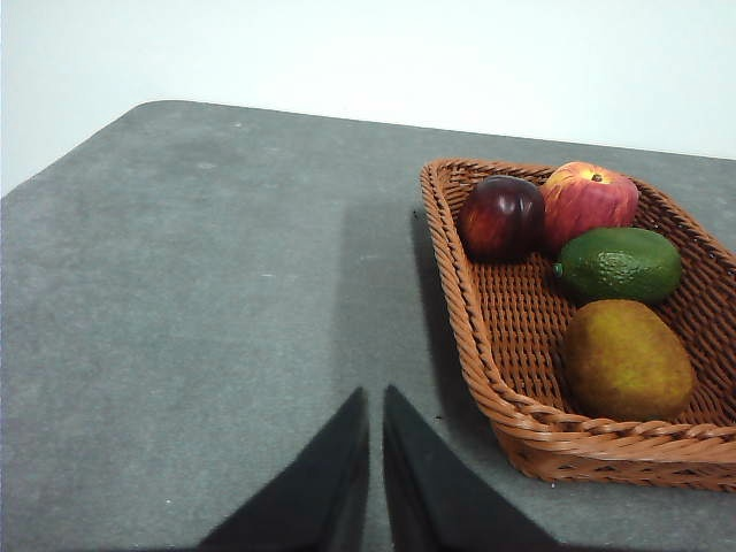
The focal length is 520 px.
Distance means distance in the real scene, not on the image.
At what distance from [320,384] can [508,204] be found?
0.190 m

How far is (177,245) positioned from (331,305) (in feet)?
0.441

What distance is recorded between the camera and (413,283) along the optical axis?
386 mm

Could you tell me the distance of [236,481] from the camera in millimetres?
233

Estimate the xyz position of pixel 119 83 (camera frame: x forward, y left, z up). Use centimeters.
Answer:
(67.5, 33.1, 24.9)

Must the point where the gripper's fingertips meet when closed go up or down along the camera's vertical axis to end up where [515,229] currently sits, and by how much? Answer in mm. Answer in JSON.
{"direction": "up", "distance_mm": 64}

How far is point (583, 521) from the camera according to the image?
23.5cm

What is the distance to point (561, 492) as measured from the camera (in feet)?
0.811

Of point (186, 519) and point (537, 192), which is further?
point (537, 192)

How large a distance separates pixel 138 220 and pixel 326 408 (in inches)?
9.79

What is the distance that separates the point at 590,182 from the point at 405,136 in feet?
1.151

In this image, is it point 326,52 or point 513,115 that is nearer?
point 326,52

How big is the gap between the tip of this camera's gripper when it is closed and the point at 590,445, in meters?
0.130

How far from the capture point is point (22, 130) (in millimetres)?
700

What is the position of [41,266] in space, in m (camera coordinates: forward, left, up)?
(0.353, 0.225, 0.007)

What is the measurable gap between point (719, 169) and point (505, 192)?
50.0 centimetres

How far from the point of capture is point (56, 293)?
13.01 inches

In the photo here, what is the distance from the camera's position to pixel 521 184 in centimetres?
38.7

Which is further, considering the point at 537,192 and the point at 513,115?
the point at 513,115

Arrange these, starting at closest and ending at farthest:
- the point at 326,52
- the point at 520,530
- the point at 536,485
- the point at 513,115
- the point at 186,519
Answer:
1. the point at 520,530
2. the point at 186,519
3. the point at 536,485
4. the point at 326,52
5. the point at 513,115

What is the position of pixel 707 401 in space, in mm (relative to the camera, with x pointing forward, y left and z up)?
(297, -187, -71)

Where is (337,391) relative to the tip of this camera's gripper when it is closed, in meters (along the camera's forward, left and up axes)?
(0.162, 0.022, -0.033)

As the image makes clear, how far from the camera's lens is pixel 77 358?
0.937 feet

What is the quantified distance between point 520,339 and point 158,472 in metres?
0.216

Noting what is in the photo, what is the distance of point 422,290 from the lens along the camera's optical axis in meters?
0.378

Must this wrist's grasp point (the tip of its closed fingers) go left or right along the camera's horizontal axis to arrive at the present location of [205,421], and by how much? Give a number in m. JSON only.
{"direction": "left", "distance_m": 0.086}

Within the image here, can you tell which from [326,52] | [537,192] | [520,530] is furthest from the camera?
[326,52]
